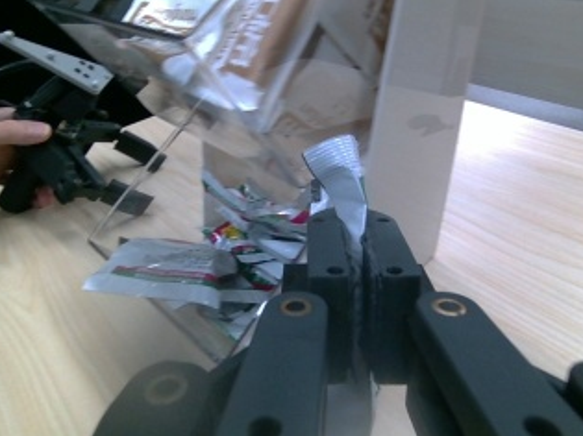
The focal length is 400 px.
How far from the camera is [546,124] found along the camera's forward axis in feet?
1.500

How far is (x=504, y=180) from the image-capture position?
381mm

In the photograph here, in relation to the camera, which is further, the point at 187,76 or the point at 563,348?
the point at 563,348

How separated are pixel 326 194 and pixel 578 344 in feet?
0.737

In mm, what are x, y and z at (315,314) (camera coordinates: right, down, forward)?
(4, 17, 69)

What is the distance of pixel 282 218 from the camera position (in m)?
0.242

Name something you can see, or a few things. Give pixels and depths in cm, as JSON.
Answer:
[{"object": "silver packet", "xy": [339, 178], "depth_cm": 11.8}]

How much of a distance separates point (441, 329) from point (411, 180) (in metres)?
0.172

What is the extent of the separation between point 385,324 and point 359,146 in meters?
0.119

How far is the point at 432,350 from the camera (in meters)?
0.065

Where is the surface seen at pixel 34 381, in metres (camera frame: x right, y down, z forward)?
(-0.163, 0.104, 0.261)

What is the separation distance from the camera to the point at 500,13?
5.205 ft

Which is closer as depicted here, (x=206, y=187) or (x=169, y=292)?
(x=169, y=292)

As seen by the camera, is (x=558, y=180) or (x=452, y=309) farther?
(x=558, y=180)

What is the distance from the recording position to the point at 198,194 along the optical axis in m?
0.410

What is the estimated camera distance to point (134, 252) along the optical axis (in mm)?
235

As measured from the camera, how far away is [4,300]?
1.049ft

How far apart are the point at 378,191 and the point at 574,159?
1.043ft
